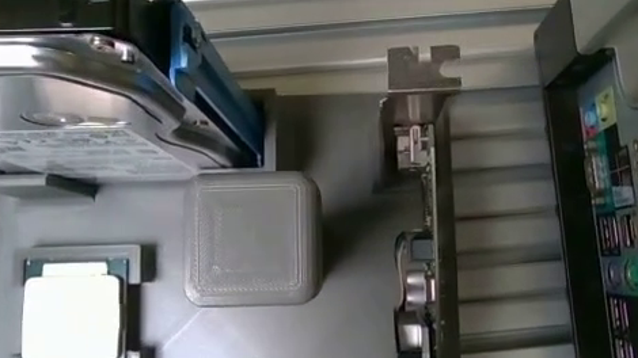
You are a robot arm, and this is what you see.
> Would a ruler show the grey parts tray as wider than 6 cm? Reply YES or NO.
NO
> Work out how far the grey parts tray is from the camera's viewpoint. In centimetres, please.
Maybe 11.2 cm.
